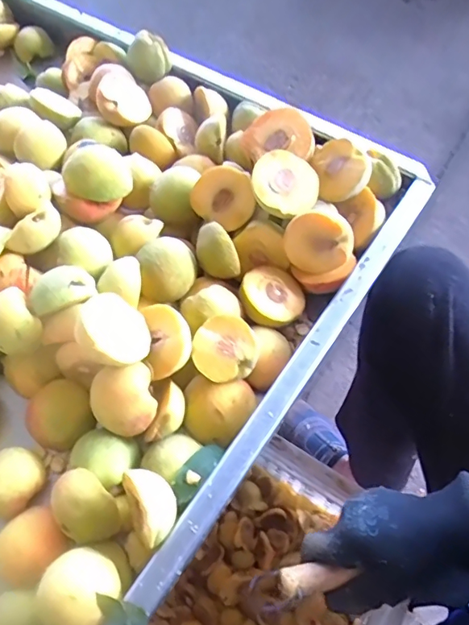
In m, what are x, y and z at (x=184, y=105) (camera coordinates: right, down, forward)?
(-0.065, -0.266, 0.632)

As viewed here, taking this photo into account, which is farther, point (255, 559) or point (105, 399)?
point (255, 559)

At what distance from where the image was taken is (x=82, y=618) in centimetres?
33.2

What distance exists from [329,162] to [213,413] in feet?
0.913

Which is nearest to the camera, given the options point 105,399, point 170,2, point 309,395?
point 105,399

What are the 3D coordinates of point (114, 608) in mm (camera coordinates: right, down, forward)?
(-82, 202, 336)

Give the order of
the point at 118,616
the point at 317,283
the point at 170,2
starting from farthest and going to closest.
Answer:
the point at 170,2 → the point at 317,283 → the point at 118,616

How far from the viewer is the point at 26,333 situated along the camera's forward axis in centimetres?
42.1

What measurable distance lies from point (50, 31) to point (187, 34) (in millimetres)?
965

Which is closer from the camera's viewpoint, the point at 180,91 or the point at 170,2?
the point at 180,91

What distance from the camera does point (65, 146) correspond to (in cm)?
56.5

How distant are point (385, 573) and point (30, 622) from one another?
10.25 inches

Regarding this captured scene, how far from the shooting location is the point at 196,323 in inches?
17.66

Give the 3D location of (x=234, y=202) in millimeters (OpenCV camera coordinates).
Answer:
(0, -110, 491)

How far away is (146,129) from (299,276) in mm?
254

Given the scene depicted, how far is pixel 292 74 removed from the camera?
144.0 centimetres

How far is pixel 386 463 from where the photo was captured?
62.3 centimetres

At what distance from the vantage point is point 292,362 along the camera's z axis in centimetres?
42.6

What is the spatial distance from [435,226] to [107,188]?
2.690ft

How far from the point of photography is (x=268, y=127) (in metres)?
0.526

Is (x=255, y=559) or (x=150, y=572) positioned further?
(x=255, y=559)

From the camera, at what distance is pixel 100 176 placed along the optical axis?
1.605 feet

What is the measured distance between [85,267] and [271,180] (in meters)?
0.194
